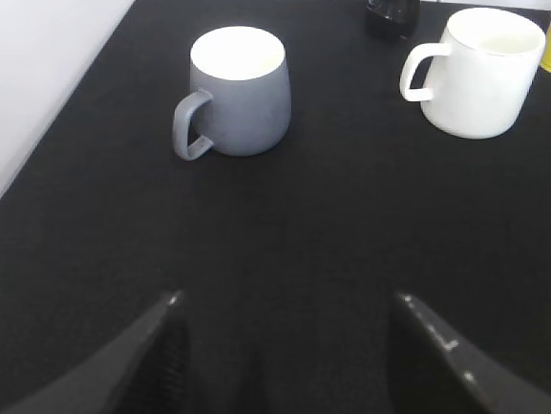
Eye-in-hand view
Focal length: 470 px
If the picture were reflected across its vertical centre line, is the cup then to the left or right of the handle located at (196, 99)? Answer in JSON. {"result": "left"}
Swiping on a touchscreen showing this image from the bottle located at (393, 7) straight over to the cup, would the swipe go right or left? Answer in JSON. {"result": "right"}
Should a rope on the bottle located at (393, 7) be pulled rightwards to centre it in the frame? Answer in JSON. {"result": "no"}
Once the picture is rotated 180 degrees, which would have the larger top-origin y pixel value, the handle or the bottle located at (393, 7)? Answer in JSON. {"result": "the bottle"}
